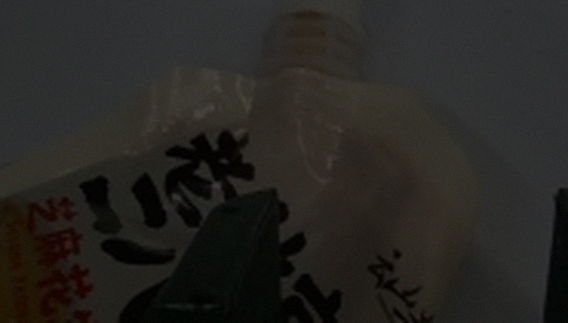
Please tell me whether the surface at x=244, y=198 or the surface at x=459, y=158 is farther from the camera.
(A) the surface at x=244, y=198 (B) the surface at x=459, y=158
(B) the surface at x=459, y=158
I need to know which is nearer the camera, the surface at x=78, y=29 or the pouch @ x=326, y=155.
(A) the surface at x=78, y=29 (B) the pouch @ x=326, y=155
(B) the pouch @ x=326, y=155
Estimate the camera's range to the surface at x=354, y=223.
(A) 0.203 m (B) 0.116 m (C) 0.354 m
(B) 0.116 m
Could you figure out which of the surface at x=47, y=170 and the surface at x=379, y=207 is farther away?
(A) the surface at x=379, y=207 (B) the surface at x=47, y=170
(B) the surface at x=47, y=170
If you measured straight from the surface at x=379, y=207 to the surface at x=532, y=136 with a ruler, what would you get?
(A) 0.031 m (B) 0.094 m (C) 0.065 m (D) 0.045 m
(D) 0.045 m
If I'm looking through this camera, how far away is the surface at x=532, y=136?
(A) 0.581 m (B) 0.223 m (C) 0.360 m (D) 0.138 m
(D) 0.138 m
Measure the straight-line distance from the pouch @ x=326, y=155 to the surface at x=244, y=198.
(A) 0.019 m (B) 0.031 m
(B) 0.031 m
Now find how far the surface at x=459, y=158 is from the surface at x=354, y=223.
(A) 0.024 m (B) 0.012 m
(A) 0.024 m
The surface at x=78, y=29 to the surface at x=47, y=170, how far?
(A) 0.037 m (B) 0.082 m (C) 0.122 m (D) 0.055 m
(A) 0.037 m
